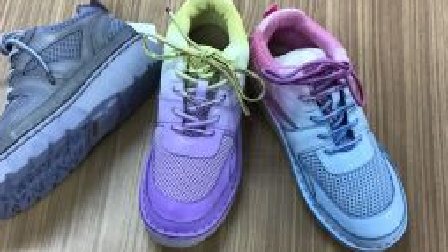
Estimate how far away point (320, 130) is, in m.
0.616
